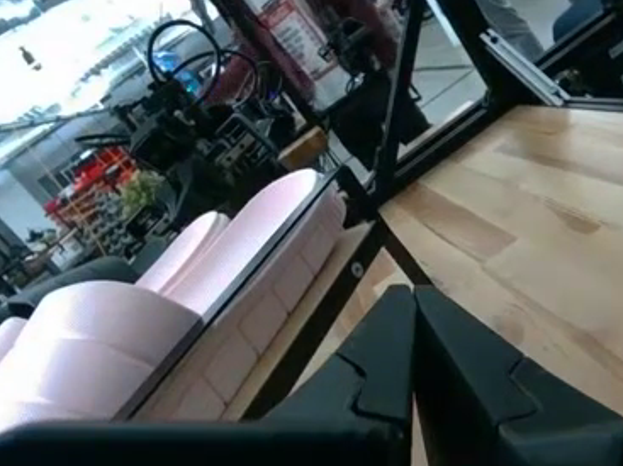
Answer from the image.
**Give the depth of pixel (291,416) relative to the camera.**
5.9 centimetres.

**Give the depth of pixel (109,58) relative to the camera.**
490.9 centimetres.

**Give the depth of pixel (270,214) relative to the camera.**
29.4 centimetres.

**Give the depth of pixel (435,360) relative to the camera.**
8.1 centimetres.

